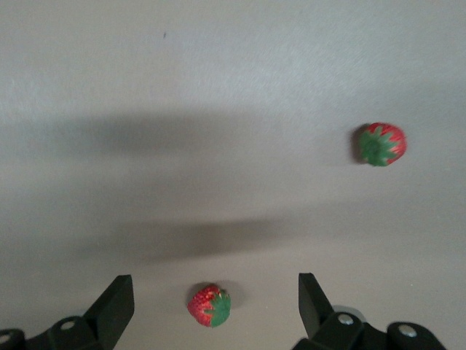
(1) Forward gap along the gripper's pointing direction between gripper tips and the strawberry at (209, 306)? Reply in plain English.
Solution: Looking down the gripper's axis, the fingertips are behind the strawberry at (209, 306) by 6 cm.
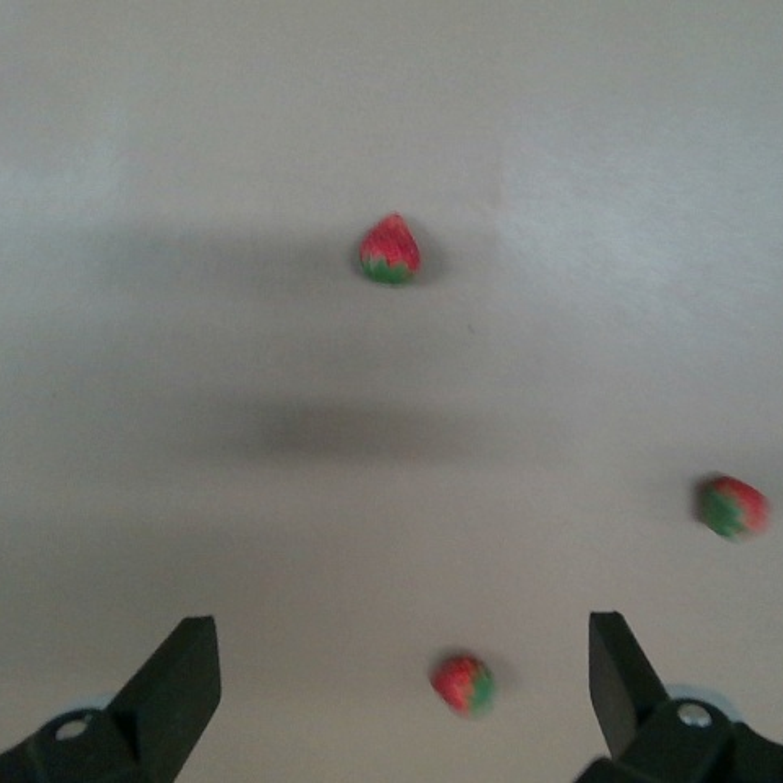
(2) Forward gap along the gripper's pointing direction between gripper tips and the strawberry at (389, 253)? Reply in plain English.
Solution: Looking down the gripper's axis, the fingertips are behind the strawberry at (389, 253) by 17 cm.
